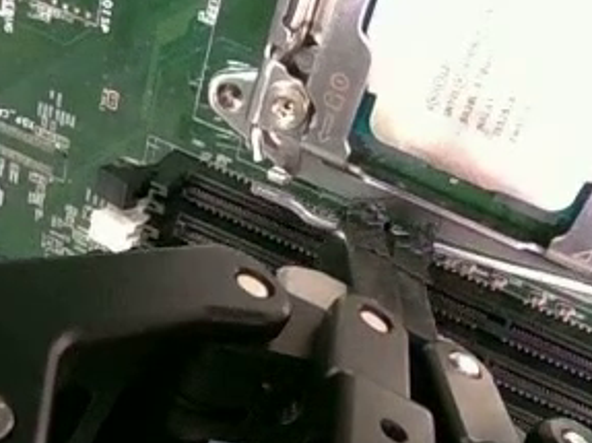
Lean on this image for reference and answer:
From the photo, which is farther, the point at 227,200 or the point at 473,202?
the point at 227,200

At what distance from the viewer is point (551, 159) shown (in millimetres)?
139

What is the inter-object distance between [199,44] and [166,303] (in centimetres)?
7.7

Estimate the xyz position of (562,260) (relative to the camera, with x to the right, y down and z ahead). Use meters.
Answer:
(0.048, 0.007, 0.147)

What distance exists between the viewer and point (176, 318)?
3.80 inches

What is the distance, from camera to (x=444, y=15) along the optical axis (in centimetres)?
13.6

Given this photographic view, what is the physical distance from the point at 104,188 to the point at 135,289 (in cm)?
6.7

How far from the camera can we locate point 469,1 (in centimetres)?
13.4

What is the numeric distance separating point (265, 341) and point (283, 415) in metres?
0.011

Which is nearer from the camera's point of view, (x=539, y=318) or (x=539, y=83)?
(x=539, y=83)

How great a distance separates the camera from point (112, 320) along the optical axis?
0.090 meters

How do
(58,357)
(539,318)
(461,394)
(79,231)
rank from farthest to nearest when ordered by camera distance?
1. (79,231)
2. (539,318)
3. (461,394)
4. (58,357)

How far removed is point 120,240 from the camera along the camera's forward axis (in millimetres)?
164

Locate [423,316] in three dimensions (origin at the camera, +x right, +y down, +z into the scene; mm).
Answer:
(21, 15, 131)

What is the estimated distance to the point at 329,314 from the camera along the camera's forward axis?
0.117 m

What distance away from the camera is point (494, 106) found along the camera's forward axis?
0.455 feet

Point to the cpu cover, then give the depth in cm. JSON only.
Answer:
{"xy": [316, 1], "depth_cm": 14.4}

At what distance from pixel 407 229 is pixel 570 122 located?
0.038 m
